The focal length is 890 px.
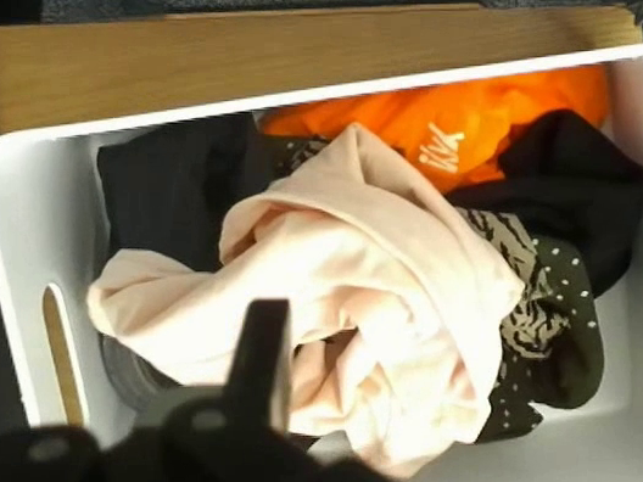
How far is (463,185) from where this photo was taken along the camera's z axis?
0.56m

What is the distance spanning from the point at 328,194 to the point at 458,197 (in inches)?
5.02

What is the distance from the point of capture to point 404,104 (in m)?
0.56

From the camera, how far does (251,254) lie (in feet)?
1.49

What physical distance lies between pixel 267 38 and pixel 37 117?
0.521 ft

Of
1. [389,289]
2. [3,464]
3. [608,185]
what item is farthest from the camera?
[608,185]

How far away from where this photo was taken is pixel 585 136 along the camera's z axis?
21.03 inches

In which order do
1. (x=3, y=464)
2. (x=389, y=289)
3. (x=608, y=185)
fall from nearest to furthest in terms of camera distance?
(x=3, y=464) < (x=389, y=289) < (x=608, y=185)

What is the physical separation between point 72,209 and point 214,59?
0.428 feet

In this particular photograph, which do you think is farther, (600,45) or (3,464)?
(600,45)

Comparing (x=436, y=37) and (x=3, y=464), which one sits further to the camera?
(x=436, y=37)

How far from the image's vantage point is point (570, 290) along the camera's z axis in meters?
0.54

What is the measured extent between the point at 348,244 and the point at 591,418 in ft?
0.99

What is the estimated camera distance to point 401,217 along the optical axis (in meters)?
0.46

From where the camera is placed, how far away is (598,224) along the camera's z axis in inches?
21.21

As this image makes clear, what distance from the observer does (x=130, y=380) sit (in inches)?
23.57

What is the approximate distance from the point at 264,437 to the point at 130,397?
0.51m

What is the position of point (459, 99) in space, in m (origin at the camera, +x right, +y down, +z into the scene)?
(0.085, -0.088, 0.544)

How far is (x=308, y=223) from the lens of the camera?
0.45m

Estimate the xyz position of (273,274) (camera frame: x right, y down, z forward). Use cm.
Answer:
(-2.4, 1.7, 45.1)

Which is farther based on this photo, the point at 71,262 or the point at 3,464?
the point at 71,262

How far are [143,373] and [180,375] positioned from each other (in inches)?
4.09

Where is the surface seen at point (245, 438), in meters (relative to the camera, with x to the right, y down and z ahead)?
(-0.009, 0.025, 0.112)
